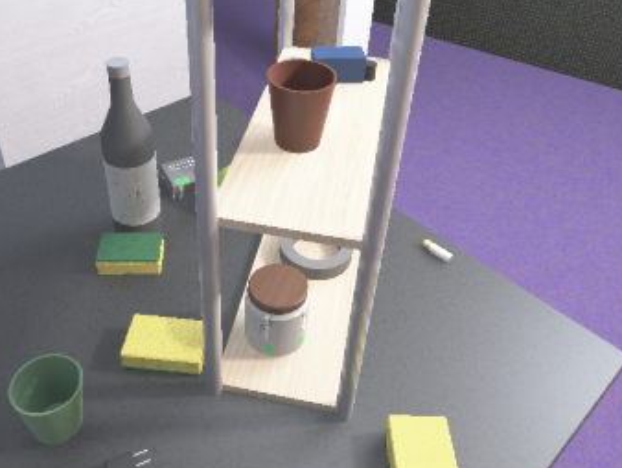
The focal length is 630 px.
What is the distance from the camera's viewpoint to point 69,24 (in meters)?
2.039

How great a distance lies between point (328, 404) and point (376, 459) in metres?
0.083

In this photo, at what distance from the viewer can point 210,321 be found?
71.2 cm

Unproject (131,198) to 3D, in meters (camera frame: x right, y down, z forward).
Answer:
(-0.269, -0.054, 0.929)

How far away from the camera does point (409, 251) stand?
1026 mm

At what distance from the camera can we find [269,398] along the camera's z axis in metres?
0.810

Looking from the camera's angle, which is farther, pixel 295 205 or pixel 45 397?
pixel 45 397

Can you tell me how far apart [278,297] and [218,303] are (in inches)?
4.30

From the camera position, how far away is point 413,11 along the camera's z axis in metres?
0.440

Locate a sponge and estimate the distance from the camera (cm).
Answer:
[129, 253], 93.4 cm

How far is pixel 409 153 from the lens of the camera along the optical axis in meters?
2.796

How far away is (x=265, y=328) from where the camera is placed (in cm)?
80.1

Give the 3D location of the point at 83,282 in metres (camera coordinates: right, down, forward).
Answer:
(-0.336, 0.071, 0.926)

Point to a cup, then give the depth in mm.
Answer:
(46, 393), 764 mm

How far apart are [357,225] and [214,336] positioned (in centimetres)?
22.7

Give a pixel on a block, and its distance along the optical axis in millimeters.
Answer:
(343,61), 811 millimeters

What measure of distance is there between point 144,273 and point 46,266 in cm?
14.9

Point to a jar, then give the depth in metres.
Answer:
[276, 310], 0.779 metres

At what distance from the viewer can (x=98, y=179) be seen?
1104 millimetres
